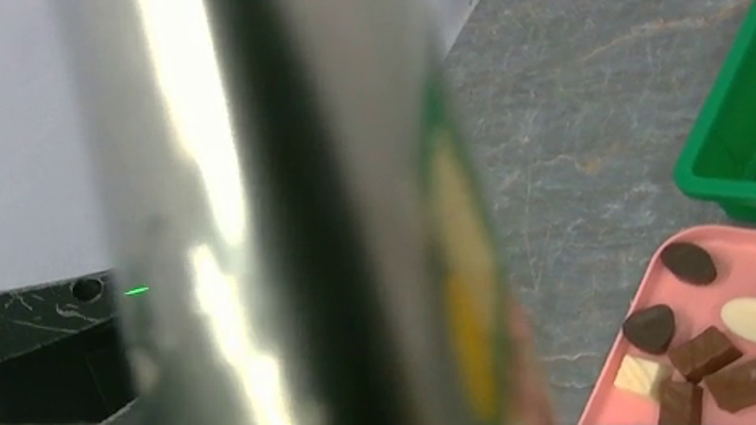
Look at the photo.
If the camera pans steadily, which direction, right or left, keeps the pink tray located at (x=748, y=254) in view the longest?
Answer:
right
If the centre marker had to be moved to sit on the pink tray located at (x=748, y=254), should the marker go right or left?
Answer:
right
